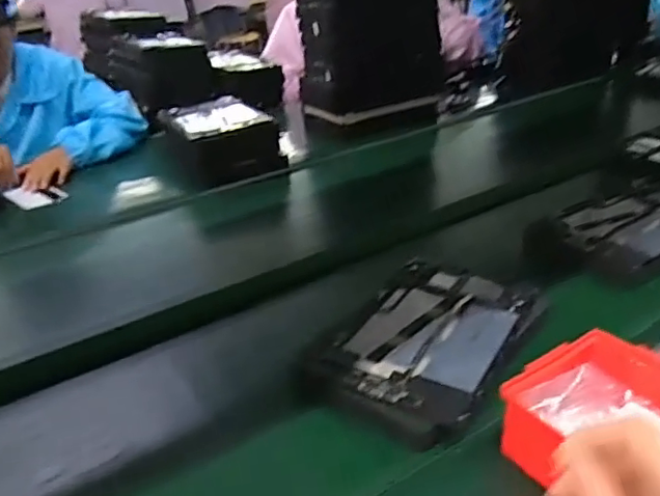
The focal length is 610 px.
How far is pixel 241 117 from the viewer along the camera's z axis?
3.366 feet

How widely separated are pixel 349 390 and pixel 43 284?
92.9 centimetres

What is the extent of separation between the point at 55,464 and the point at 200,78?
97.8 centimetres

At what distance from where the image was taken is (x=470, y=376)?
0.548 metres

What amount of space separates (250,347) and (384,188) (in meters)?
0.563

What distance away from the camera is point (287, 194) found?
107.9 cm

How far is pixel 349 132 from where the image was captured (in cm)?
114.0

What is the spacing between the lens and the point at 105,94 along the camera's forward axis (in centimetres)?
115.1

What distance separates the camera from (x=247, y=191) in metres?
1.064

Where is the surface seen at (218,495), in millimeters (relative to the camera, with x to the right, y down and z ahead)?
(-87, 192, 468)

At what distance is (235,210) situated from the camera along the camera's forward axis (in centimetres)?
108.5

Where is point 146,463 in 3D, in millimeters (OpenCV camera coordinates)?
(-154, 181, 505)

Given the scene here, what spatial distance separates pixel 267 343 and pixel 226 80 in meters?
0.810

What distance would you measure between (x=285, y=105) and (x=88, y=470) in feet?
3.563

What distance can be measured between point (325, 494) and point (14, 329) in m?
0.994

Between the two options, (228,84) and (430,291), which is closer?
(430,291)

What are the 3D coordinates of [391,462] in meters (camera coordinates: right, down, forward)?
(0.048, 0.167, 0.476)

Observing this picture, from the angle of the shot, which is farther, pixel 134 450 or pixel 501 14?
pixel 501 14

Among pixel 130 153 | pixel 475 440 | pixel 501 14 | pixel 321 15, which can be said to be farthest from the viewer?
pixel 501 14

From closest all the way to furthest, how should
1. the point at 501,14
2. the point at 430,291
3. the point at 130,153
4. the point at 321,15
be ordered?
the point at 430,291 → the point at 321,15 → the point at 130,153 → the point at 501,14

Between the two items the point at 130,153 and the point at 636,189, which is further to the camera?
the point at 130,153

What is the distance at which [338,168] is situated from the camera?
44.38 inches

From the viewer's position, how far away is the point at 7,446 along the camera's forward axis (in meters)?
0.543
